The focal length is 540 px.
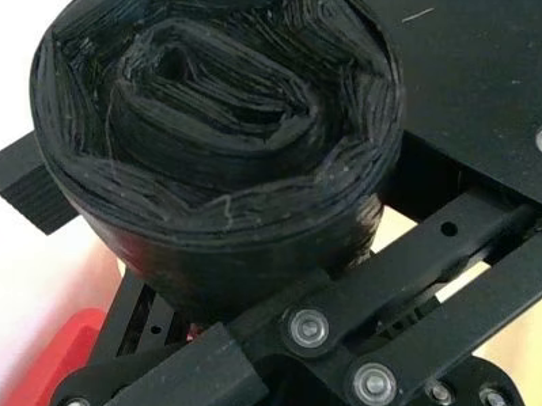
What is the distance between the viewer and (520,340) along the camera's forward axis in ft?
1.020

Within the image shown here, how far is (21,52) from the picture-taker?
0.778 feet

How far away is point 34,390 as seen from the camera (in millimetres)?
261

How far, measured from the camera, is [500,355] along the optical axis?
0.308 metres

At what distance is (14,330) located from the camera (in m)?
0.277

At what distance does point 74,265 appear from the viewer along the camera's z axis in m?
0.310

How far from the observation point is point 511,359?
30.5cm

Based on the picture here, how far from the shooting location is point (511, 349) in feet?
1.012
